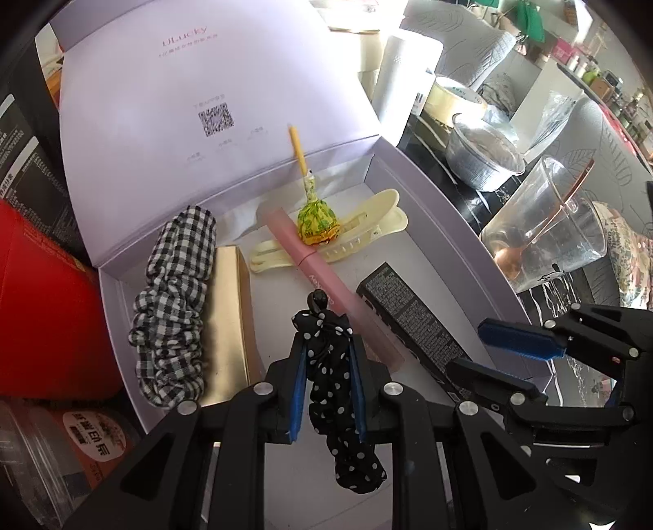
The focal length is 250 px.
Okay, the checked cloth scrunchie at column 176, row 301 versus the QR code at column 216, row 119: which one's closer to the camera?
checked cloth scrunchie
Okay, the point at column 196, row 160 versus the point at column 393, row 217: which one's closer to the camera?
point at column 196, row 160
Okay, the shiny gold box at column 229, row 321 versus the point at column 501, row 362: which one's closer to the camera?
shiny gold box at column 229, row 321
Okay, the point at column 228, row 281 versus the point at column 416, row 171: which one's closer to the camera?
point at column 228, row 281
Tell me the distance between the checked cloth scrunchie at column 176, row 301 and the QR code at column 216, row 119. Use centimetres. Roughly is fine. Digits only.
11
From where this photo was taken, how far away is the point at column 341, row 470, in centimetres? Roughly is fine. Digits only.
9
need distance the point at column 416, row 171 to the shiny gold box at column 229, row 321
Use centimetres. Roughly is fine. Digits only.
15
